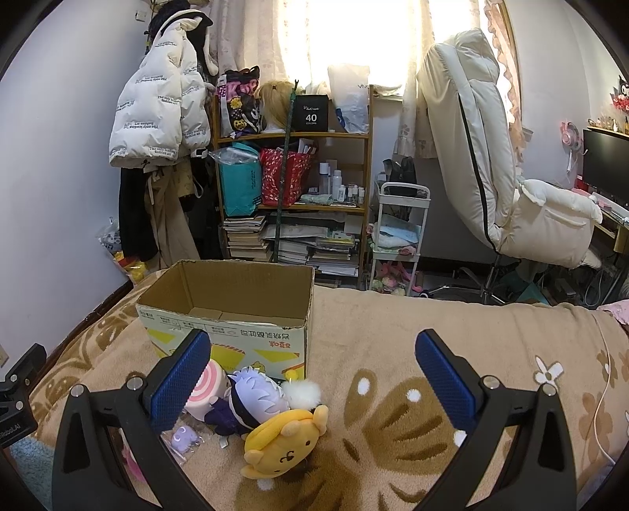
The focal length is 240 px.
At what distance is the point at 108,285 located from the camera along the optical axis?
95.7 cm

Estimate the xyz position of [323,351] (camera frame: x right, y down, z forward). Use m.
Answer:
(0.016, 0.141, 0.363)

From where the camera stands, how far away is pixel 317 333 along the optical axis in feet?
1.31

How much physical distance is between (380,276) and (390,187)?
459 millimetres

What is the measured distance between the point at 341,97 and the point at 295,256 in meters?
0.76

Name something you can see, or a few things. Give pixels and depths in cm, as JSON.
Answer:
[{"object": "cardboard box", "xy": [236, 314], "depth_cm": 42.4}, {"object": "yellow plush", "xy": [281, 442], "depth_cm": 18.0}]

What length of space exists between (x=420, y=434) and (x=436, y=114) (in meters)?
0.98

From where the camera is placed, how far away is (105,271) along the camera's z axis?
3.042 feet

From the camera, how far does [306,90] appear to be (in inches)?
35.06

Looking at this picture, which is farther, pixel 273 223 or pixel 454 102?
pixel 273 223

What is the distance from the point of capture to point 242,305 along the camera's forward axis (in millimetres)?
416

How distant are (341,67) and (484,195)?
0.75 metres

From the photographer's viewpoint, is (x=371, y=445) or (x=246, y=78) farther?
(x=246, y=78)

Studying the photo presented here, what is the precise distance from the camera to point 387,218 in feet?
3.35

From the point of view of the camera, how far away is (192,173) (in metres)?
1.04

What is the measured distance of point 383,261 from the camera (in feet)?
3.98

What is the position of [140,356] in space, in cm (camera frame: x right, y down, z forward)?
(-29.0, 16.0, 30.8)

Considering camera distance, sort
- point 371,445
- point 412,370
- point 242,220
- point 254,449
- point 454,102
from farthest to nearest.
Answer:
point 242,220, point 454,102, point 412,370, point 371,445, point 254,449
